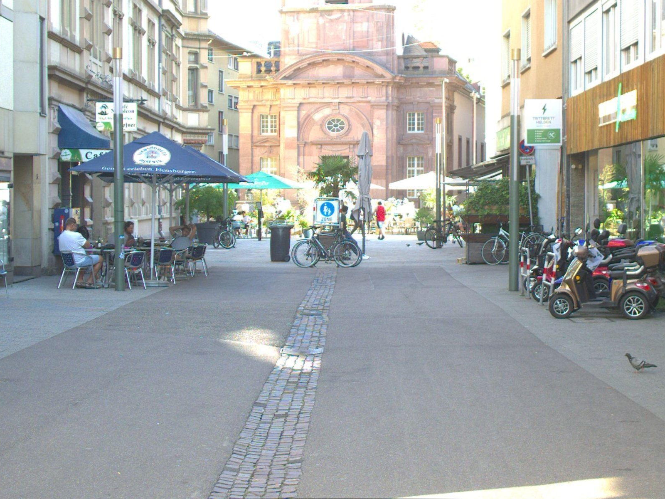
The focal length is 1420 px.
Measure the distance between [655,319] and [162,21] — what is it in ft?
102

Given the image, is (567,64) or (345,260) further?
(345,260)

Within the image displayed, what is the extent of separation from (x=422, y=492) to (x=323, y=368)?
7125mm

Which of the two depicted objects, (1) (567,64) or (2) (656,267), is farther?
(1) (567,64)

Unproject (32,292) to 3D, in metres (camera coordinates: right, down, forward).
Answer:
(-5.34, 0.76, 25.31)

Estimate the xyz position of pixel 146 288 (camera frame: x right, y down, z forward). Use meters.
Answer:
(-3.55, 0.73, 27.13)

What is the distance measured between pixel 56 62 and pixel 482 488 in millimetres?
22568

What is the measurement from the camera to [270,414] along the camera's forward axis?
1140 cm

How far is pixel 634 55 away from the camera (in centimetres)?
2511

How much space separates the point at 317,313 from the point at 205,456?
1251 centimetres

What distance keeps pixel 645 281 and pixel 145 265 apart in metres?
10.6

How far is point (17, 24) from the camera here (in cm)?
2728

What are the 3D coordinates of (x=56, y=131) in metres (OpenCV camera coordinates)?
(-5.61, -2.38, 28.88)

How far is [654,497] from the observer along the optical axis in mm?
7777

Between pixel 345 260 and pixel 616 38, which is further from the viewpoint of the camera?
pixel 345 260

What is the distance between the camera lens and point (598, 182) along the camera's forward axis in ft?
102

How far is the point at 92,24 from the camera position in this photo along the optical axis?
34.8m

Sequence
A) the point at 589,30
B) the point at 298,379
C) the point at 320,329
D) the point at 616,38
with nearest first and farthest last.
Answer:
the point at 298,379 < the point at 320,329 < the point at 616,38 < the point at 589,30

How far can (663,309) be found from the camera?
20.0 meters

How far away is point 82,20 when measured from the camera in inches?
1323

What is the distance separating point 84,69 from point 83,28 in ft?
4.99

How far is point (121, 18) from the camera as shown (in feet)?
127

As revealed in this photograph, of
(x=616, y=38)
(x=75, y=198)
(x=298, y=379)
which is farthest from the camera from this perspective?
(x=75, y=198)
